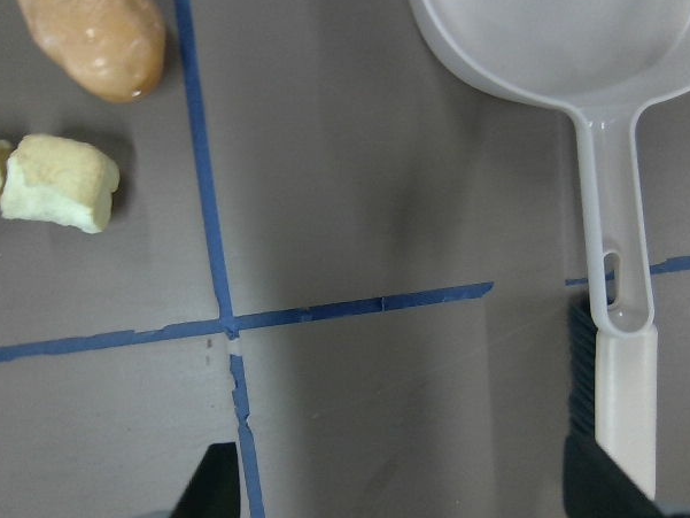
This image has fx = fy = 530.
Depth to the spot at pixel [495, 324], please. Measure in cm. 37.7 centimeters
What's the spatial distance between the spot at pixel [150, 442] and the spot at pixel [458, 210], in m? 0.268 meters
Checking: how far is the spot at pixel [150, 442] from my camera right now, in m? 0.375 meters
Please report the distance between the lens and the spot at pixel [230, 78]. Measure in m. 0.344 meters
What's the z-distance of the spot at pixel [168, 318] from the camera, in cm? 36.3 centimeters
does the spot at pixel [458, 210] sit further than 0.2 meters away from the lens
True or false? true
